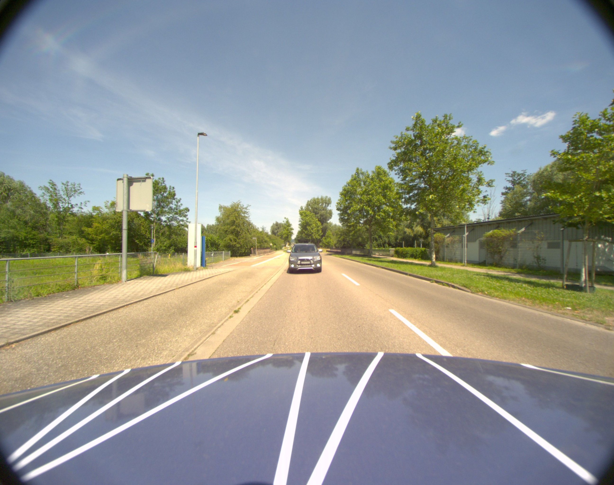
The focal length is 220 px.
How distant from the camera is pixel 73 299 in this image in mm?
5881

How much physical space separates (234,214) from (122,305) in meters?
29.4

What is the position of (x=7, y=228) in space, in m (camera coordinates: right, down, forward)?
(-50.29, -2.72, 36.06)

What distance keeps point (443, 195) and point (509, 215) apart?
28.5 m

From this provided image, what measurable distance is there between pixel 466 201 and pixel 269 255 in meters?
23.7

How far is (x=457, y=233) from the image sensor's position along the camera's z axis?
1001 inches

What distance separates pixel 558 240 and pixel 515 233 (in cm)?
303

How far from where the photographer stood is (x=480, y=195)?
14117 millimetres

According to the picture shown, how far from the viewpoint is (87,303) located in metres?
5.60

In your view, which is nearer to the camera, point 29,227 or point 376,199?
point 376,199

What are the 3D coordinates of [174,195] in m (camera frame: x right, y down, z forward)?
(-22.34, -8.18, 35.94)

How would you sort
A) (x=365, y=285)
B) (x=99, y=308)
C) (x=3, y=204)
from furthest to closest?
1. (x=3, y=204)
2. (x=365, y=285)
3. (x=99, y=308)

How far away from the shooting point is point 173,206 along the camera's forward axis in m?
38.1

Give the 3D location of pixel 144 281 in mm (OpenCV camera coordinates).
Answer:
(-6644, 1476, 8759)

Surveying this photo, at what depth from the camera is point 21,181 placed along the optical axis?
143ft

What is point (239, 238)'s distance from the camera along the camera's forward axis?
3490 centimetres

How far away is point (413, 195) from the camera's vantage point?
16.9 m

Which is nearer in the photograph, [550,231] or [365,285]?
[365,285]

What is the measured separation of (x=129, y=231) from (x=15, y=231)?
875 inches

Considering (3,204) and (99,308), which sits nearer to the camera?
(99,308)

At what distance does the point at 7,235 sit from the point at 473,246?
224 ft

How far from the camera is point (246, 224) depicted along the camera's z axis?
36.2 metres

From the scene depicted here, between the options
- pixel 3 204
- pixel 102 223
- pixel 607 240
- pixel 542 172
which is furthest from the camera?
pixel 3 204
